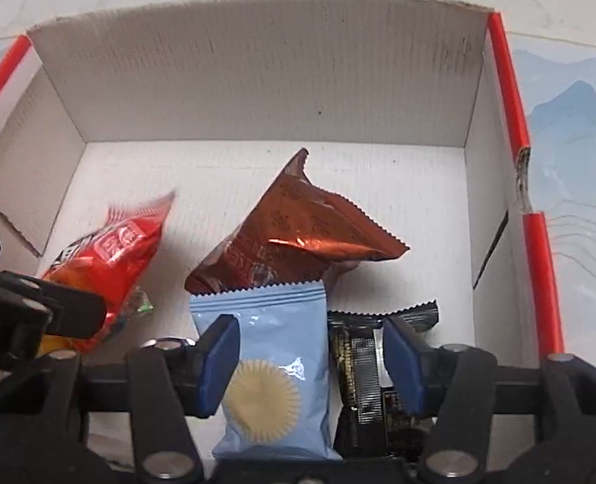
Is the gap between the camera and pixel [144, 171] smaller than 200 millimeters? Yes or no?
No
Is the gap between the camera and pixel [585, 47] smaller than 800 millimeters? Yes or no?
Yes
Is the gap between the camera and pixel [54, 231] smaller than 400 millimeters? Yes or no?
Yes
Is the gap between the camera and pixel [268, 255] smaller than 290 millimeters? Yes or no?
Yes
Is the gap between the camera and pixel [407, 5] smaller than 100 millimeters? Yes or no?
No
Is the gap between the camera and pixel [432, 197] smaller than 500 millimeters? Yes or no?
Yes
